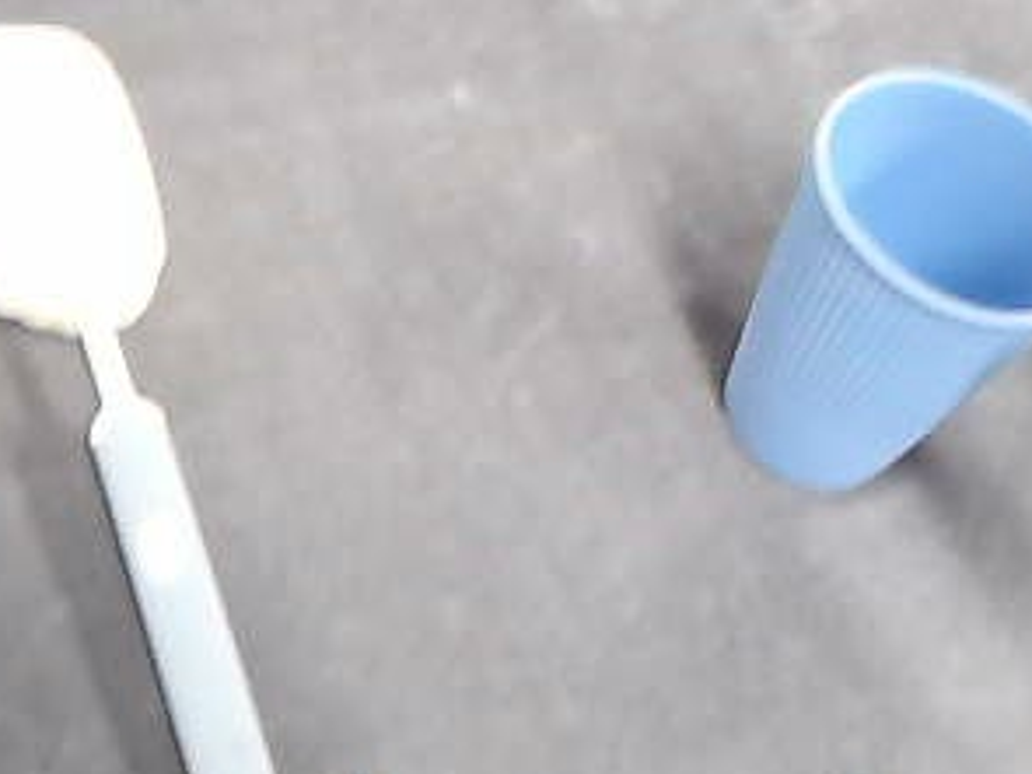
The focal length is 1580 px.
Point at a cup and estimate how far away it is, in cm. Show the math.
Location: (942, 236)
Opposite edges: (860, 480), (1003, 92)
Apparent size = √((1003 − 860)² + (480 − 92)²) = 414 px
Actual size ≈ 11.5 cm
Distance = focal length × actual size ÷ apparent size = 1580 × 11.5 ÷ 414 = 43.9 cm
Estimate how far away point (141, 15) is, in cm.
51.4
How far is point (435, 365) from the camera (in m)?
0.476
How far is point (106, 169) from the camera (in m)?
0.423
